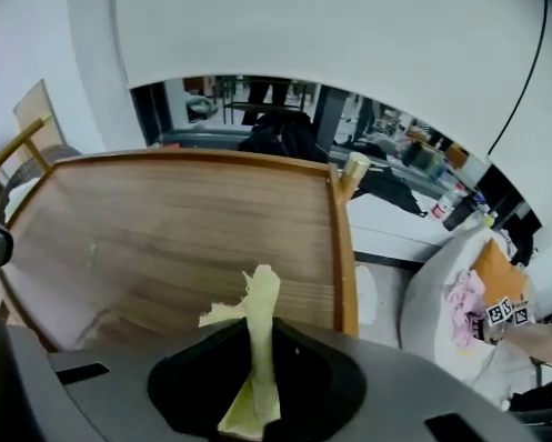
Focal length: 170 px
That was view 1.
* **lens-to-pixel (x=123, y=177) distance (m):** 0.199
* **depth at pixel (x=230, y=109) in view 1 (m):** 1.402
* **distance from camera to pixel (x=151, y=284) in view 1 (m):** 0.116
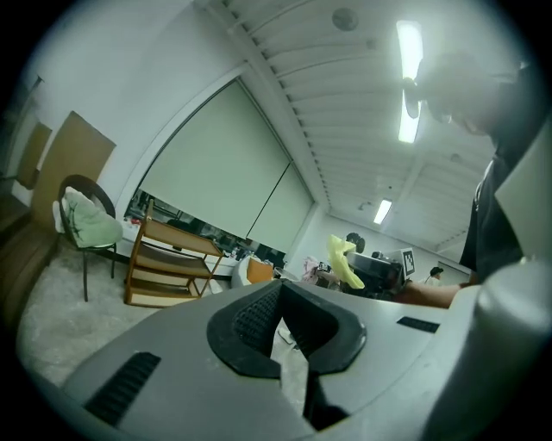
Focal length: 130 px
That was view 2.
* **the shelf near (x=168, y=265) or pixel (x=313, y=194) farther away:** pixel (x=313, y=194)
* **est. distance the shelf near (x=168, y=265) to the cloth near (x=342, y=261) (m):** 1.148
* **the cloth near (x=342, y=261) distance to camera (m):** 0.201
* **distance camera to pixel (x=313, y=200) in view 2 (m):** 3.855
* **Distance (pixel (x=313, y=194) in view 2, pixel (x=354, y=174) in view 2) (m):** 1.288
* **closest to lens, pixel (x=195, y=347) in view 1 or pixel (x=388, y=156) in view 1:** pixel (x=195, y=347) in view 1
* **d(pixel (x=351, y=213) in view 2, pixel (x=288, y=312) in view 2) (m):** 4.425
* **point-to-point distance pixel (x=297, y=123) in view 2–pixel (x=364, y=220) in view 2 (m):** 3.369
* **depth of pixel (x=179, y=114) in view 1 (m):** 0.964
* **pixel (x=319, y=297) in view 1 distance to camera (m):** 0.127
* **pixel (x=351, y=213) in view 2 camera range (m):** 3.861
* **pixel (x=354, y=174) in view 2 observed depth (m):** 2.350
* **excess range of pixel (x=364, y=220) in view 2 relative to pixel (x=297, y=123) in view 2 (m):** 1.758
